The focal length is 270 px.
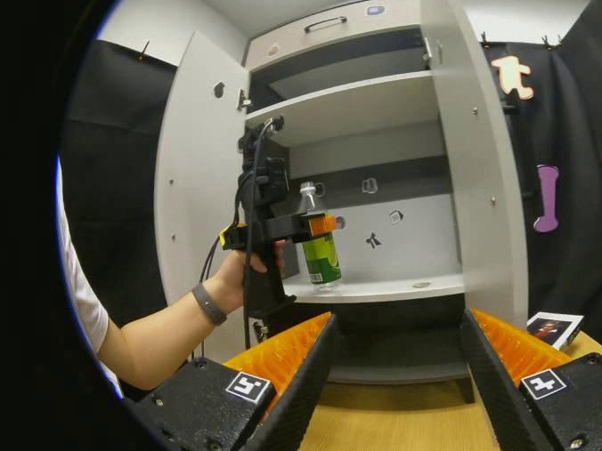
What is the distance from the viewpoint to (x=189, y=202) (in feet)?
1.545

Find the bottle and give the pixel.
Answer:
[321, 254]

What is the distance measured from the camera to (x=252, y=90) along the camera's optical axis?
65.4 cm

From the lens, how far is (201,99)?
18.90 inches

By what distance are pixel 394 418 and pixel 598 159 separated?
1130 mm

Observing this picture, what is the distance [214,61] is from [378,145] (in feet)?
1.829

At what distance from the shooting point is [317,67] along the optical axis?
2.099 ft

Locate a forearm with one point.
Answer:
(169, 334)

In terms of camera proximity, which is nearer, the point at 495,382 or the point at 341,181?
the point at 495,382

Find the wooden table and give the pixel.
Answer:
(410,432)

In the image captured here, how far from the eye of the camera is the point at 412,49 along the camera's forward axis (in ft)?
1.664

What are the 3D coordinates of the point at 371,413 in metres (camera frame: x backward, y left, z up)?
(-0.401, -0.095, -0.436)

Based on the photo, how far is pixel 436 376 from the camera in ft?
1.316

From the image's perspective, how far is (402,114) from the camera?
60.6 cm

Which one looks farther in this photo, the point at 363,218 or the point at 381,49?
the point at 363,218

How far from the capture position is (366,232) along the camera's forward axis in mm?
761

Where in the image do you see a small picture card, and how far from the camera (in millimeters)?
[554, 327], 336 millimeters

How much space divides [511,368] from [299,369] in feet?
0.282

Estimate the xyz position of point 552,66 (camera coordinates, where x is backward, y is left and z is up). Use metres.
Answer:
(-0.496, -0.904, 0.770)

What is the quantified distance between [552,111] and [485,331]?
1039 millimetres

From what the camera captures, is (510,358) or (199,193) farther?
(199,193)
